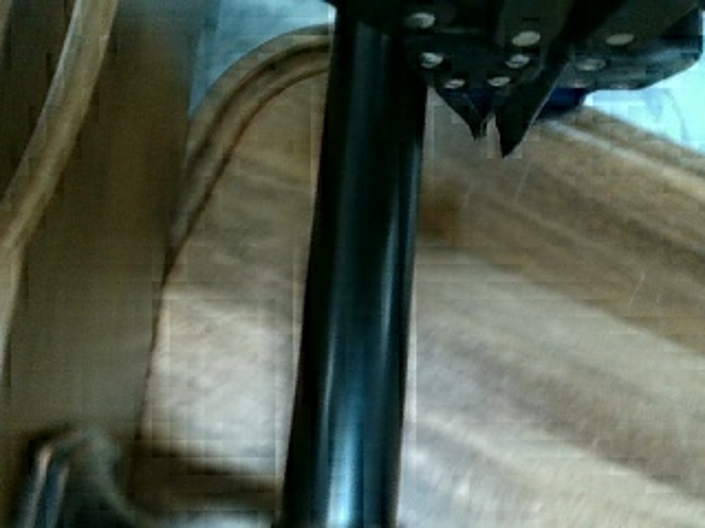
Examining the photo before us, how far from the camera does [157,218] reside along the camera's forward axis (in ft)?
0.619

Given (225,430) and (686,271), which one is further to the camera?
(686,271)

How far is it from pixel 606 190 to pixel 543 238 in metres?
0.028

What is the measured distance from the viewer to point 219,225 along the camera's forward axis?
201 mm

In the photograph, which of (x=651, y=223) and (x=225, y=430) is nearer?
(x=225, y=430)

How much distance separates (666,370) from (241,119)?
150 mm

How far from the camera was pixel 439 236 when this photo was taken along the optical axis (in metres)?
0.207

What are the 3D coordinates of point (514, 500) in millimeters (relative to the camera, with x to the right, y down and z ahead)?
(46, 67, 193)

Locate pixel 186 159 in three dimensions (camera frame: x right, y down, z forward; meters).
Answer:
(-0.050, -0.031, 0.204)

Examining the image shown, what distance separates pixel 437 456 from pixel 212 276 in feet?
0.270

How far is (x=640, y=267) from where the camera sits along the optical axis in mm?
211

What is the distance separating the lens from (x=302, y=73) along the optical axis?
21.2 cm

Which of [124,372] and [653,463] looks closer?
[124,372]

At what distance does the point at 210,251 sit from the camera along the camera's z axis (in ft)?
0.652

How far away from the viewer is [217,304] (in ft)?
0.642

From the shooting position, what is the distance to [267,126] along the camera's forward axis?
20.8 cm

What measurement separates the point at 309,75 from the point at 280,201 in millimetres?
42

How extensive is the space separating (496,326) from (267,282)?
0.227ft

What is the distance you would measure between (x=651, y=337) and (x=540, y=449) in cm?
4.9

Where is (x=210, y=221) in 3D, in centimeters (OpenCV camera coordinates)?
(-4.2, -1.3, 20.1)

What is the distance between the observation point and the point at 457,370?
7.83 inches
